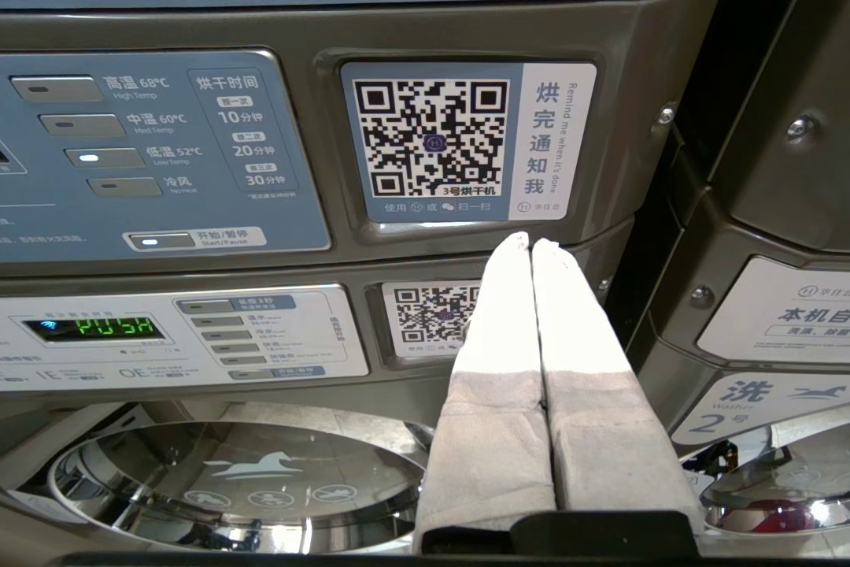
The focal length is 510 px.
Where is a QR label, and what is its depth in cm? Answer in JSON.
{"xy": [431, 119], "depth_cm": 22.4}
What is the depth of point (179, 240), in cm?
25.1
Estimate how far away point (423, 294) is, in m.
0.319
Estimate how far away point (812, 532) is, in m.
0.824
